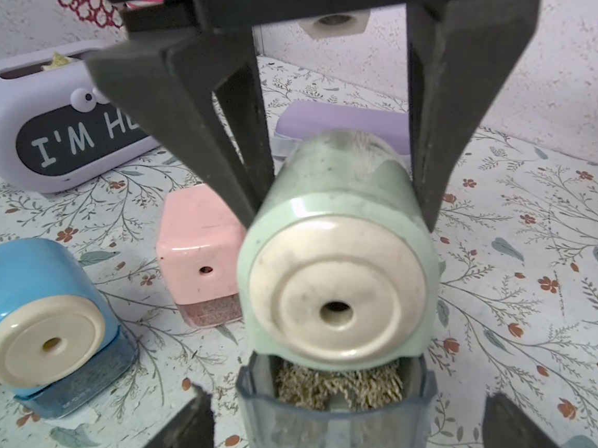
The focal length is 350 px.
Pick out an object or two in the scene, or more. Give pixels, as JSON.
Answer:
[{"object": "tray", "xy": [333, 437]}, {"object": "shavings", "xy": [336, 387]}]

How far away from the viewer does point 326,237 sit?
0.083 meters

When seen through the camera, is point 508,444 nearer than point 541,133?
Yes

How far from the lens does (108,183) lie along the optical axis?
422mm

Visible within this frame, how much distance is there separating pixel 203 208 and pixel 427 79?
194 millimetres

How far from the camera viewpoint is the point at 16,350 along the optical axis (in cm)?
19.5

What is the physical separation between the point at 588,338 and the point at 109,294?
0.377 metres

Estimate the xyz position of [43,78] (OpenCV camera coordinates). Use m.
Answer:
(-0.239, -0.131, 0.374)

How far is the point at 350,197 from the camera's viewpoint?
8.3cm

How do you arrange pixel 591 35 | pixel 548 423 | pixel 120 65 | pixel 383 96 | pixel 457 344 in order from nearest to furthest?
pixel 120 65 → pixel 548 423 → pixel 457 344 → pixel 591 35 → pixel 383 96

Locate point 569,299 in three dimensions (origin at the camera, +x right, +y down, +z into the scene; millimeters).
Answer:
(227, 59, 260)

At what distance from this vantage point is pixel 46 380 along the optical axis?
21.2 centimetres

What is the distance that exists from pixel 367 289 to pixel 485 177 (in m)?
0.372

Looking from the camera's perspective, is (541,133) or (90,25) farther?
(90,25)

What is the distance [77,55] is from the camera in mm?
423

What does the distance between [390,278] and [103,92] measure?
0.260 ft

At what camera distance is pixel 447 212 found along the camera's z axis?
349 millimetres

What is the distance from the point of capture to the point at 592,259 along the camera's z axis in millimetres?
287
